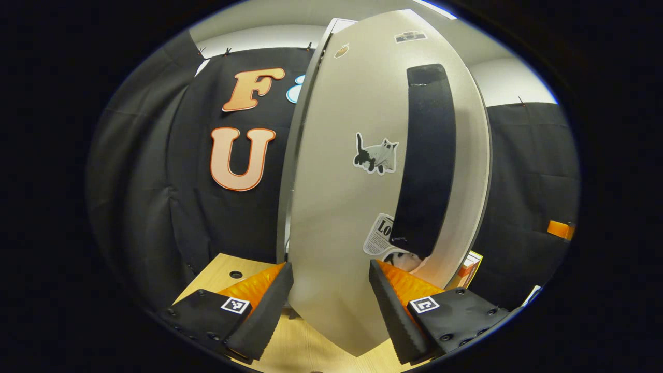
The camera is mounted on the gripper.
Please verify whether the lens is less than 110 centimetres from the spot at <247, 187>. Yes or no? yes
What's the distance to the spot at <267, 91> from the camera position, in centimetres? ~62.9 centimetres
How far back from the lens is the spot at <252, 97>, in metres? ~0.617 metres
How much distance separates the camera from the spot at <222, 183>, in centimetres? ~64.9 centimetres
